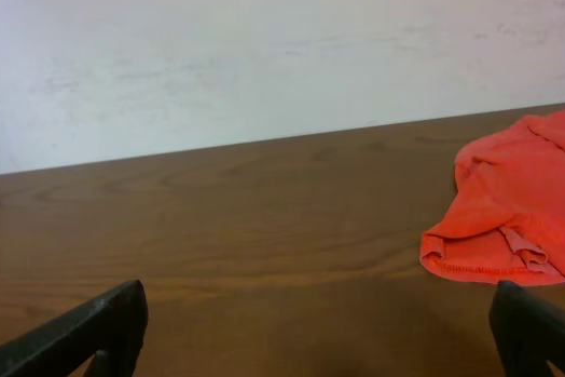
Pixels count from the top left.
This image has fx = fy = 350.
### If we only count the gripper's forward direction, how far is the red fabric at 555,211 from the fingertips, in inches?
Along the gripper's pointing direction, the red fabric at 555,211 lies ahead of the fingertips by 8.7in.

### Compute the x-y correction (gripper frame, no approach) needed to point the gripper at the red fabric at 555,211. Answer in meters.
Aligning the claw with the red fabric at 555,211 in the gripper's own frame takes 0.228m to the right and 0.094m down.

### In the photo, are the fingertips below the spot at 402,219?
Yes.

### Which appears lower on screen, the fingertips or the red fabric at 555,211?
The fingertips are lower in the picture.

